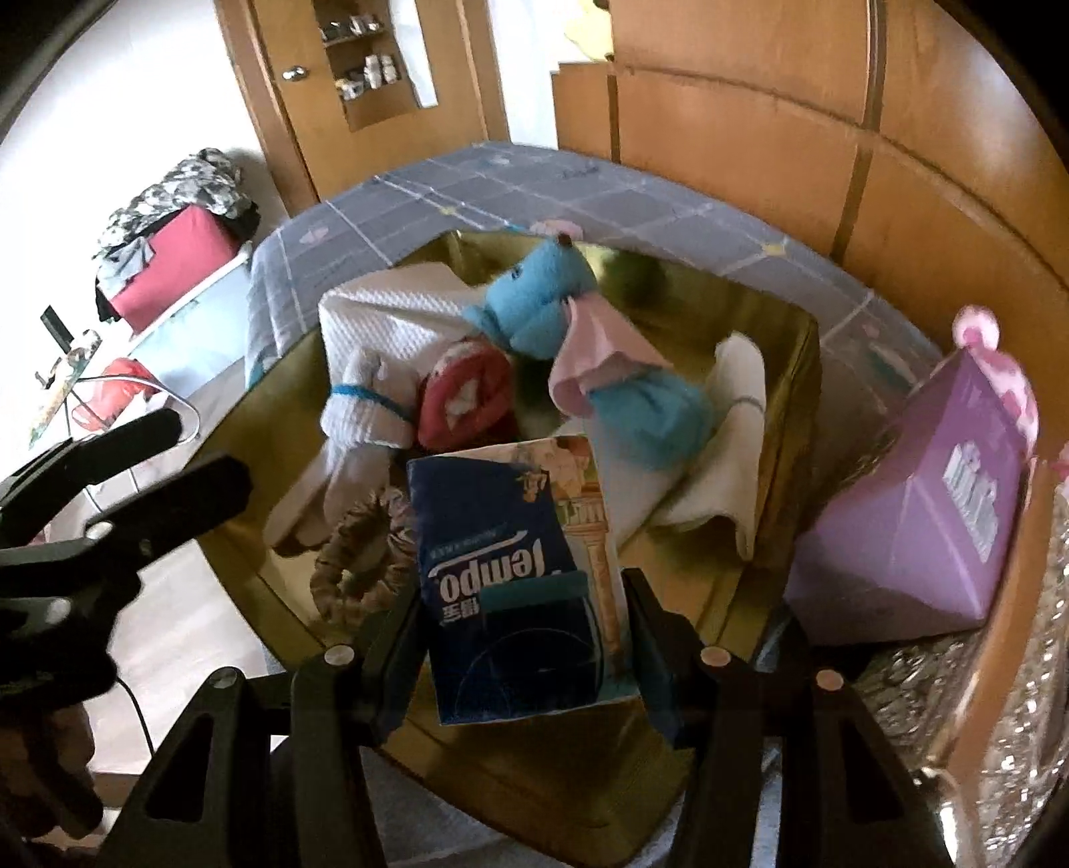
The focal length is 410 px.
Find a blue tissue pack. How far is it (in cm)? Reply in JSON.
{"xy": [521, 589], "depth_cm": 9.7}
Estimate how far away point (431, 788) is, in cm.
9.0
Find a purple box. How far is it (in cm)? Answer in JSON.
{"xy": [870, 561], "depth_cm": 9.7}
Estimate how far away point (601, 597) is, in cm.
9.9
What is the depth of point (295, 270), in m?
0.414
